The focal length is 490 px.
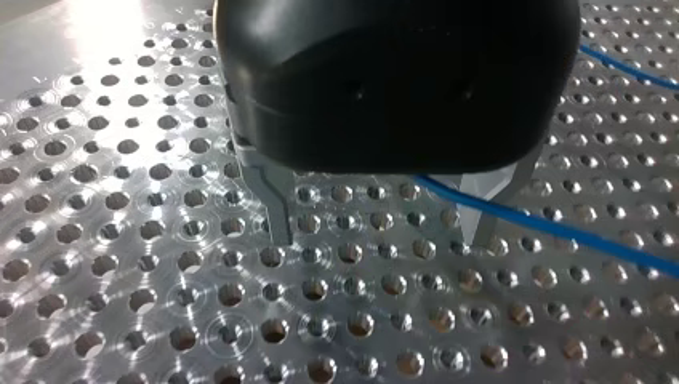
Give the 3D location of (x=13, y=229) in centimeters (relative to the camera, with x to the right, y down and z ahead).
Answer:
(-11.9, 0.8, 17.4)

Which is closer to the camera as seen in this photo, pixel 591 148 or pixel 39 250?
pixel 39 250

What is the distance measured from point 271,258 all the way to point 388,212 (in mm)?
50

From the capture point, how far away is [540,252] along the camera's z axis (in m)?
0.19

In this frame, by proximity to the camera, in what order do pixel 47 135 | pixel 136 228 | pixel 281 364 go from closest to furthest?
1. pixel 281 364
2. pixel 136 228
3. pixel 47 135

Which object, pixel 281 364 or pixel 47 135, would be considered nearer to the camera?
pixel 281 364

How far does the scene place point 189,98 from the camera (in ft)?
0.73

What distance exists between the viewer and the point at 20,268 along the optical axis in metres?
0.17

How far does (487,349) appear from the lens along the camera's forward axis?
0.16m

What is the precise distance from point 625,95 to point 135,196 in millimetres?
240

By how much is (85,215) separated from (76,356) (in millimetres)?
54

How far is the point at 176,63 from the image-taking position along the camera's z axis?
23.7cm

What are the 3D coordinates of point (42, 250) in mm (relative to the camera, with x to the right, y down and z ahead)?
(-106, 15, 171)

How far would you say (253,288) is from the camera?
0.17 m

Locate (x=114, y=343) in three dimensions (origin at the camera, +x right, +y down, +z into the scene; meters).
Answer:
(-0.072, 0.043, 0.154)

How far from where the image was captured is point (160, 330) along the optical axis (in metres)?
0.16

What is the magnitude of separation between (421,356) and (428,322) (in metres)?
0.01

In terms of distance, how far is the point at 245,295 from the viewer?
0.548 feet

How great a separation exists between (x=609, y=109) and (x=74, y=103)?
0.826ft

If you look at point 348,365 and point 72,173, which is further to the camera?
point 72,173

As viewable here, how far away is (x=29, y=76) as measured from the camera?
0.22 metres

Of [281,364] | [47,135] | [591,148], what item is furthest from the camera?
[591,148]
